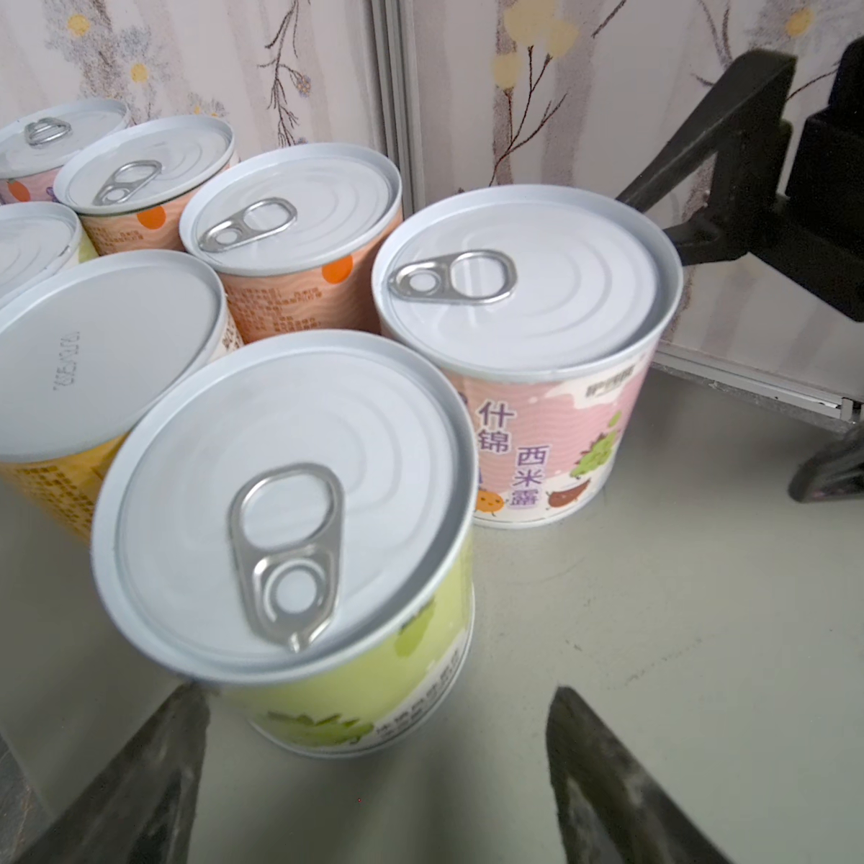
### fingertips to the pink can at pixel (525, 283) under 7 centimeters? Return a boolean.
false

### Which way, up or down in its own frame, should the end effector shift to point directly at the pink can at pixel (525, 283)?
up

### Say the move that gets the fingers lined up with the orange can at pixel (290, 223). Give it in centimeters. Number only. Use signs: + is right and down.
(-2.5, -7.3)

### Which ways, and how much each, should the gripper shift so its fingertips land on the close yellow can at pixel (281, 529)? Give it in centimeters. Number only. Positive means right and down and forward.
(-1.6, -3.3, 0.9)

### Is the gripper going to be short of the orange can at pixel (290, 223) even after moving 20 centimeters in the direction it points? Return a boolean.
false

